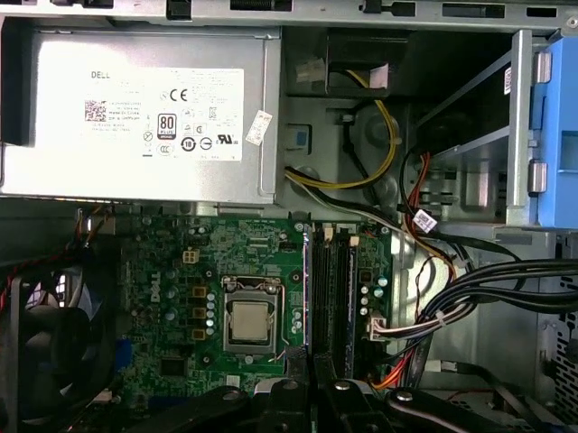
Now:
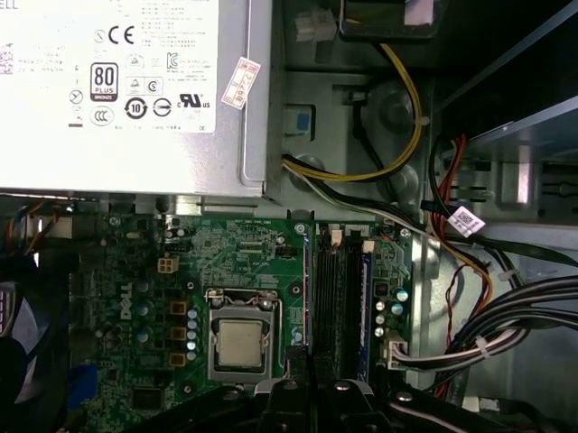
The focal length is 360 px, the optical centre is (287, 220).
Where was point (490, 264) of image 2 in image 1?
[456, 256]
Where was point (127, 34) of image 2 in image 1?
[182, 95]
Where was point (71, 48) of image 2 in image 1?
[144, 103]
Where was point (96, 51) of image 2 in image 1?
[161, 106]
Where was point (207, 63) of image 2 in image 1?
[236, 114]
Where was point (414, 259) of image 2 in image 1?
[393, 252]
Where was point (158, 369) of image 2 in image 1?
[181, 343]
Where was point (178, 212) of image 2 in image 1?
[198, 213]
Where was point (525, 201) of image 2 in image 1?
[485, 204]
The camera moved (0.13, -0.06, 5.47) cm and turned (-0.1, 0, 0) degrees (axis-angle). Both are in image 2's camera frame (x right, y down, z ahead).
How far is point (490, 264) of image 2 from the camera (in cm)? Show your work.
Same point in image 1: (456, 256)
Lens distortion: small
Without the rotation = (456, 256) rotated by (0.1, 0, 0) degrees = (456, 255)
Parallax in x = 456 − 490 = -34 px
Pixels from centre = 456 − 287 = 169 px
Depth = (focal length × move right − pixels from centre × move ahead) ÷ parallax = (360 × 0.13 − 169 × 5.47) ÷ (-34) = (46.8 − 924.43) ÷ (-34) = -877.63 ÷ (-34) = 25.8 cm
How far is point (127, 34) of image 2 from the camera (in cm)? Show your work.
Same point in image 1: (182, 95)
Lens distortion: small
Without the rotation = (182, 95) rotated by (0.1, 0, 0) degrees = (182, 94)
Parallax in y = 94 − 34 = 60 px
Pixels from centre = 94 − 220 = -126 px
Depth = (focal length × move down − pixels from centre × move ahead) ÷ parallax = (360 × (-0.06) − (-126) × 5.47) ÷ 60 = (-21.6 − (-689.22)) ÷ 60 = 667.62 ÷ 60 = 11.1 cm
